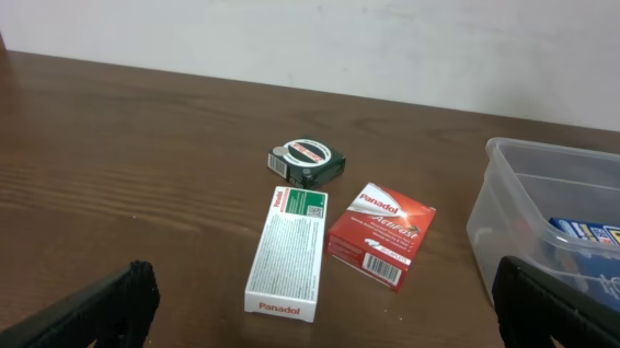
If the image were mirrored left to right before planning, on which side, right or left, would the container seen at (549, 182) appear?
left
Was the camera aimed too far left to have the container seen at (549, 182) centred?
yes
